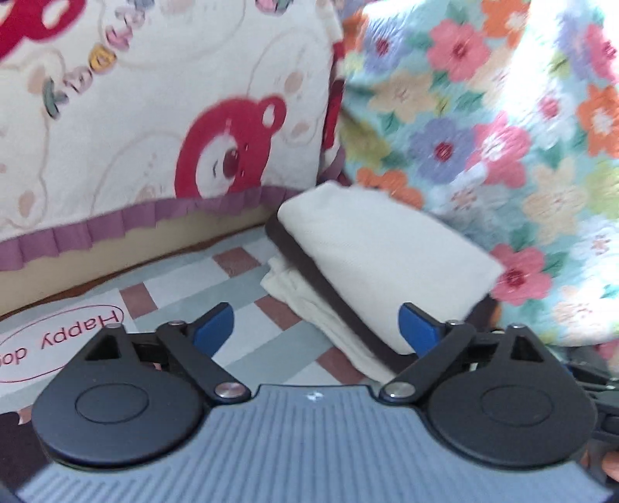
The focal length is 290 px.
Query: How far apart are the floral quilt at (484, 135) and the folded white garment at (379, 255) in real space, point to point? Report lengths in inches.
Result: 13.9 in
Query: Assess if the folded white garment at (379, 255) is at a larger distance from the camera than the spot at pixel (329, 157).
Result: nope
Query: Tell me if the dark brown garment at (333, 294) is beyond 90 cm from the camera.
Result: nope
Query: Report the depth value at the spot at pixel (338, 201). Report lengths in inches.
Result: 16.5 in
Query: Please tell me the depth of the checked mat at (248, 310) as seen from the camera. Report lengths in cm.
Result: 43.3 cm
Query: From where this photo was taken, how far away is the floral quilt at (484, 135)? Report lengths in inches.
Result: 18.2 in
